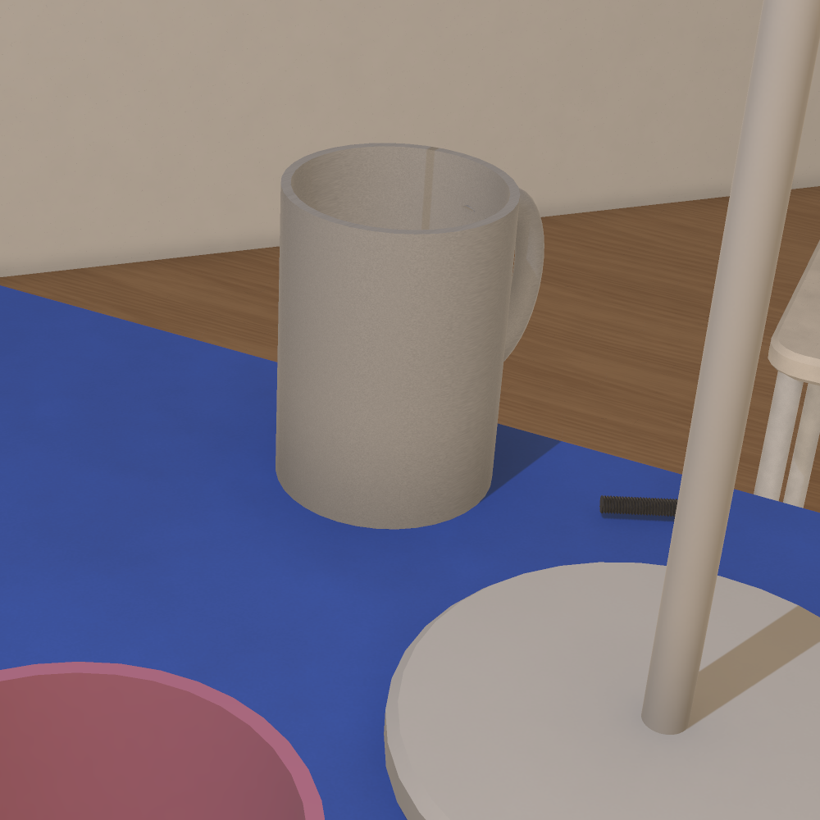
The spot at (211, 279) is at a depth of 276 centimeters.
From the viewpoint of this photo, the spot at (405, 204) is 51 centimeters away.
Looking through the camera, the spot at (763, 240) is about 33 centimeters away.
